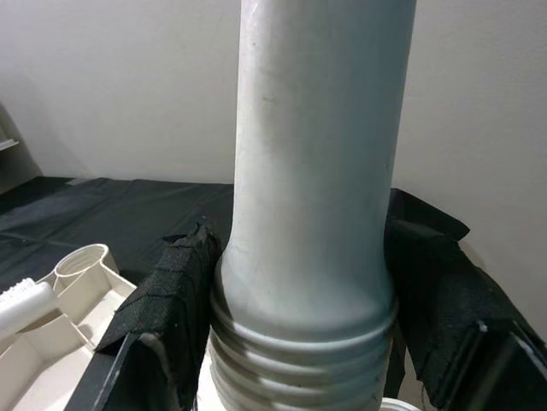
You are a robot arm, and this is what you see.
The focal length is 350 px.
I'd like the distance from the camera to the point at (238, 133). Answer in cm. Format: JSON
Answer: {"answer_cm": 7.5}
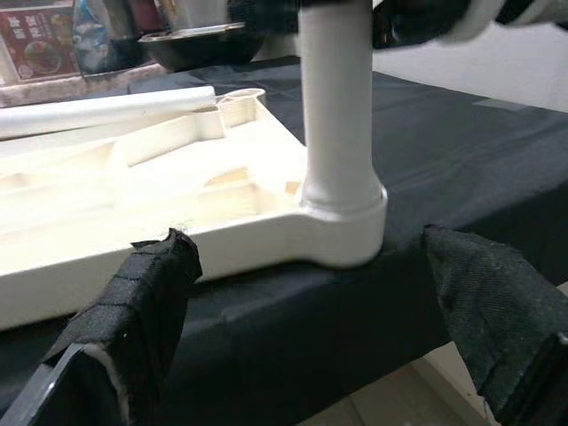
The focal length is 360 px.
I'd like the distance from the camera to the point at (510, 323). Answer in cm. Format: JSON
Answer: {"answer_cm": 6.8}
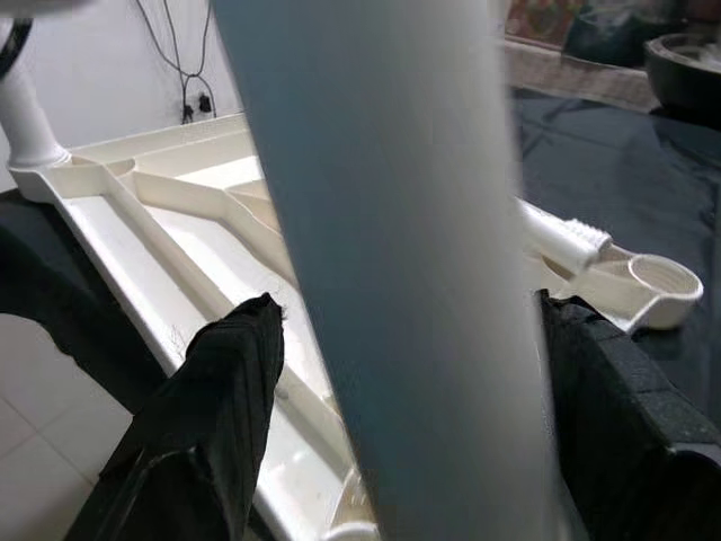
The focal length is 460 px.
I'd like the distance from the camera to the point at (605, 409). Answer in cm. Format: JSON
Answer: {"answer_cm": 6.6}
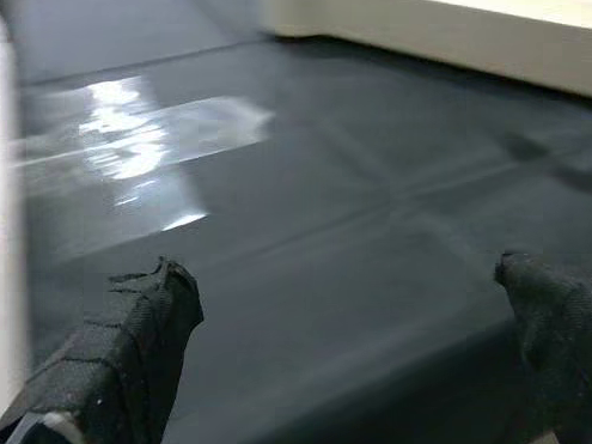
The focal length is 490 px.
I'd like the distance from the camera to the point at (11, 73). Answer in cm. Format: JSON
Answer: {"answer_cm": 30.8}
